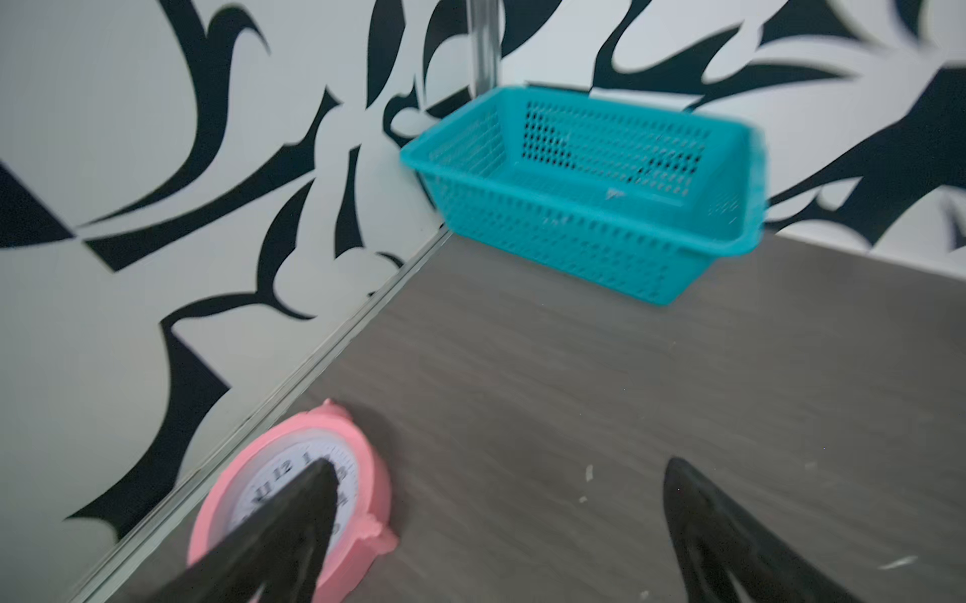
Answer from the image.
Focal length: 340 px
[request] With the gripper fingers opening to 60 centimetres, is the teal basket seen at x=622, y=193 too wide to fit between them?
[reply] no
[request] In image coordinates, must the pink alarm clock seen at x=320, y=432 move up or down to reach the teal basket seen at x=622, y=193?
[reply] up
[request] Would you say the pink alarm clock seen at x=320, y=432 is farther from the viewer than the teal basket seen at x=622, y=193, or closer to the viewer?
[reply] closer
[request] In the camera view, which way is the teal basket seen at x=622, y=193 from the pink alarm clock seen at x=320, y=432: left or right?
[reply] right
